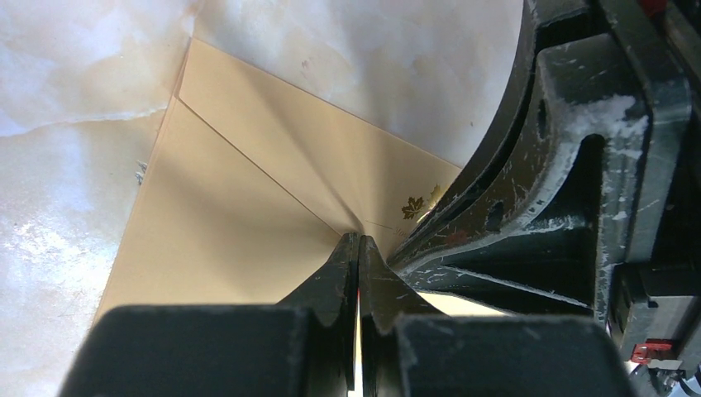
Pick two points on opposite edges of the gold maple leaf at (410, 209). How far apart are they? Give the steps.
Real size ~ 1.2 cm
Edge pixels: (405, 218), (420, 196)
Size in pixels = sqrt((420 - 405)**2 + (218 - 196)**2) = 27 px
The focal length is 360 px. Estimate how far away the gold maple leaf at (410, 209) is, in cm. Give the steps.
Distance from the camera = focal length * real size / size in pixels = 360 * 1.2 / 27 = 16.0 cm
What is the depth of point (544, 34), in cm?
7.5
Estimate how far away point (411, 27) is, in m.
0.13
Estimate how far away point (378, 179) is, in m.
0.15
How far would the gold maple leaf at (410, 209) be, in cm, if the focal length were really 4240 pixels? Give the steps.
Distance from the camera = focal length * real size / size in pixels = 4240 * 1.2 / 27 = 188.4 cm
